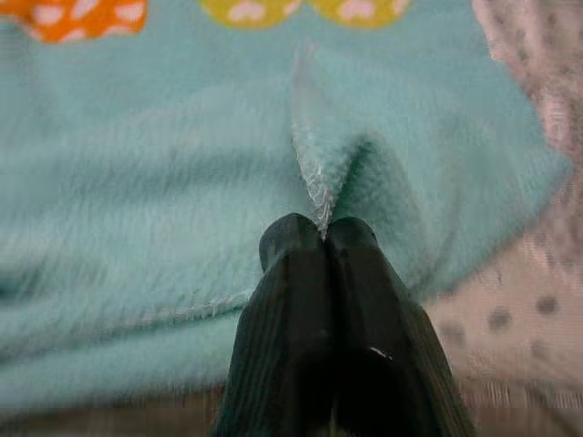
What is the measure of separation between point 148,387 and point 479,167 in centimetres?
11.4

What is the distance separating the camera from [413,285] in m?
0.106

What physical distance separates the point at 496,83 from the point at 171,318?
157 millimetres

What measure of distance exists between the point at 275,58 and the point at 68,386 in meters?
0.147

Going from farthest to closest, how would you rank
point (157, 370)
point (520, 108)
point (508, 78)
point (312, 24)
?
point (312, 24), point (508, 78), point (520, 108), point (157, 370)

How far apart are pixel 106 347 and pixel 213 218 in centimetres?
4.3

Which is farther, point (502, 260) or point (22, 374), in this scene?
point (502, 260)

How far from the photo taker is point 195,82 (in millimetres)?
158

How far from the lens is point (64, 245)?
10.2 cm

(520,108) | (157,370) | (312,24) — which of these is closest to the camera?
(157,370)

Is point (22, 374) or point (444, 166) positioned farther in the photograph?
point (444, 166)

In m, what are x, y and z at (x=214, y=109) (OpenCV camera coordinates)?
(-0.028, -0.038, 0.132)

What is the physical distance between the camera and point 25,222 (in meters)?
0.104

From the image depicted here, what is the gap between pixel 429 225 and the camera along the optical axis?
10.5 centimetres

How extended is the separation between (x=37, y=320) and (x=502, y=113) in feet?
0.533

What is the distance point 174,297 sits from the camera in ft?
0.305

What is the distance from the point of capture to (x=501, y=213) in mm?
117

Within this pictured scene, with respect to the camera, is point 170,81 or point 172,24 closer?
point 170,81

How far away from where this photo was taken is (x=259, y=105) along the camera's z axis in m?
0.131

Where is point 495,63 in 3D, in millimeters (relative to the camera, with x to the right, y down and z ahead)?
(97, -73, 176)

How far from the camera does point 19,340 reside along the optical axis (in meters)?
0.090

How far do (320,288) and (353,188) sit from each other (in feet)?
0.126

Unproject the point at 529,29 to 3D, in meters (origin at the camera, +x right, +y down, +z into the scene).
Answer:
(0.132, -0.104, 0.206)
